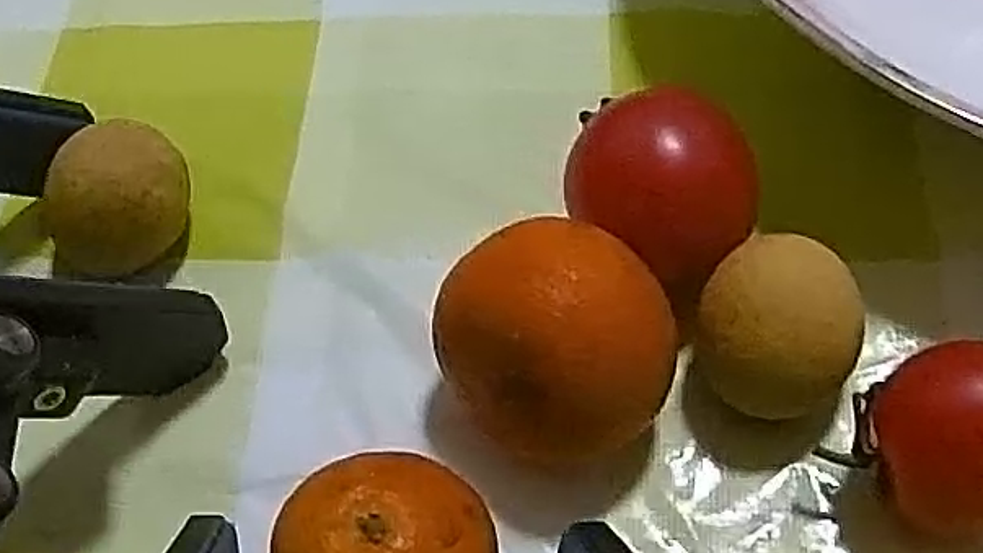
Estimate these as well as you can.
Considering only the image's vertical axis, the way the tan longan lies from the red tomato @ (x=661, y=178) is down.
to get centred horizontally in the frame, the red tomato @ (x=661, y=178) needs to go left.
